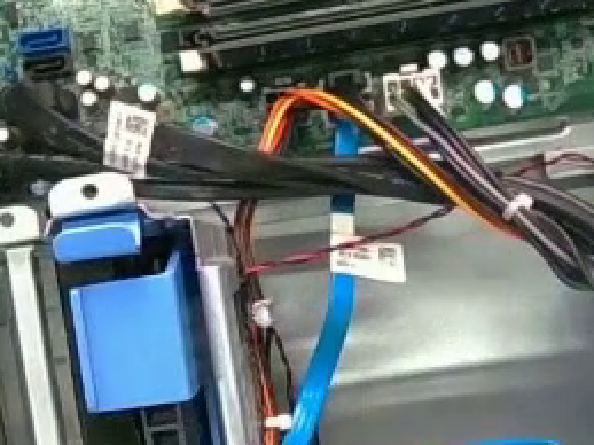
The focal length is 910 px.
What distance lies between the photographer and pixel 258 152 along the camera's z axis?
0.254 metres

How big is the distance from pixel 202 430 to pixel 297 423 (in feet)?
0.250

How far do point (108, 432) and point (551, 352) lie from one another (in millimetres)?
203

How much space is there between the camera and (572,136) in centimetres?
32.8

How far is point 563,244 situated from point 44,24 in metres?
0.193

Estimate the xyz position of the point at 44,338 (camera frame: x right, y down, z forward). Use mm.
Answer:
(-53, 24, 186)

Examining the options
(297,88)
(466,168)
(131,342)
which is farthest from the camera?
(297,88)

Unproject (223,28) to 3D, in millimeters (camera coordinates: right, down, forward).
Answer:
(-26, -67, 319)

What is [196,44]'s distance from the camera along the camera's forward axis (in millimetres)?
311

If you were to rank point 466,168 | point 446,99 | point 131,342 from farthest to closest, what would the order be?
point 446,99 → point 466,168 → point 131,342

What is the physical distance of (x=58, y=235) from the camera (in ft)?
0.581

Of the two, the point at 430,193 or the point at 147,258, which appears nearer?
the point at 147,258

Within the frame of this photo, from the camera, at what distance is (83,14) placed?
12.81 inches

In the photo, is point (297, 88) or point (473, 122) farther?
point (473, 122)

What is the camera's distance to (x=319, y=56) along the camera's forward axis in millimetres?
320

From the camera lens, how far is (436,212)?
287 millimetres

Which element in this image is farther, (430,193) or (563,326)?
(563,326)

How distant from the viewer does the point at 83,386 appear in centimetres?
18.5

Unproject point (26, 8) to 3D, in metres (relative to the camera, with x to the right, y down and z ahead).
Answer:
(-0.097, -0.077, 0.326)

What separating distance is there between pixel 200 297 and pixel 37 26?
0.564ft

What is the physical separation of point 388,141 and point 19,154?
11.1cm

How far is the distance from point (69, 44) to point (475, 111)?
145 millimetres

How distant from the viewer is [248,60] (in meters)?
0.311
